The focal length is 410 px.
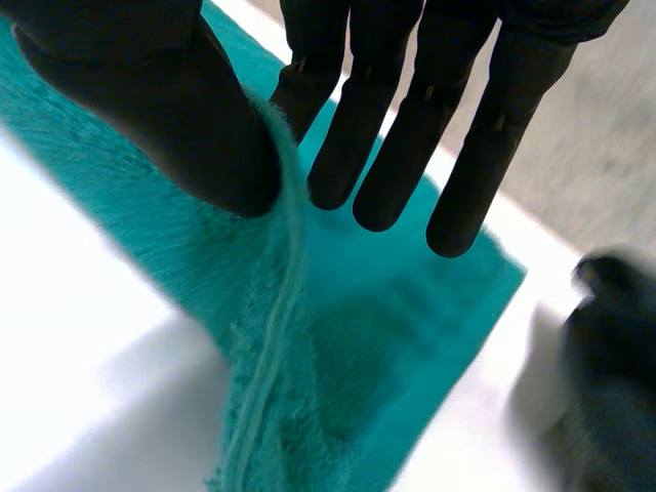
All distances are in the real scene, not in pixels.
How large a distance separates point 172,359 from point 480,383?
0.549 feet

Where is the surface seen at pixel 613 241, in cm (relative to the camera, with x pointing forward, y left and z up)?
(49.8, -36.0, 0.2)

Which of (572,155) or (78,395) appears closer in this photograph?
(78,395)

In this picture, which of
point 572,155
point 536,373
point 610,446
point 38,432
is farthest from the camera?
point 572,155

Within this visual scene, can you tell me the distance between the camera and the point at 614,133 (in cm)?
46.7

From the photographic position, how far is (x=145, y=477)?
0.396 feet

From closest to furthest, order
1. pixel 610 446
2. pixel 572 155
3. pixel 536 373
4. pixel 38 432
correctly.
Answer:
pixel 38 432 < pixel 610 446 < pixel 536 373 < pixel 572 155

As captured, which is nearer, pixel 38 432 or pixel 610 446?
pixel 38 432

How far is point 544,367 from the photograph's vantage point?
0.269 metres

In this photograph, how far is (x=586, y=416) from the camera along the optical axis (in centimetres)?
16.6

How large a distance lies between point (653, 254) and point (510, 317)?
0.311 metres

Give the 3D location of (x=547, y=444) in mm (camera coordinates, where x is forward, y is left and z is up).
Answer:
(214, -119, -108)

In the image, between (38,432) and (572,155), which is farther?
(572,155)

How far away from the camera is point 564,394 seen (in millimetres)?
255

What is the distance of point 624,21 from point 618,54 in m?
0.033

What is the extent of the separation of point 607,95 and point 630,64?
1.41 inches

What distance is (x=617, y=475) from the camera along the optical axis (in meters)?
0.155

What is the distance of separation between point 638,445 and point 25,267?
0.236 m

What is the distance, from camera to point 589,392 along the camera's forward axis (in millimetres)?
167

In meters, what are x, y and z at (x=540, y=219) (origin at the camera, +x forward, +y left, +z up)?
(0.540, -0.291, 0.031)

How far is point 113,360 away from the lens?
5.39 inches

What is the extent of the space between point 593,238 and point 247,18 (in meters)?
0.562

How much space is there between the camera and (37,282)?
142mm
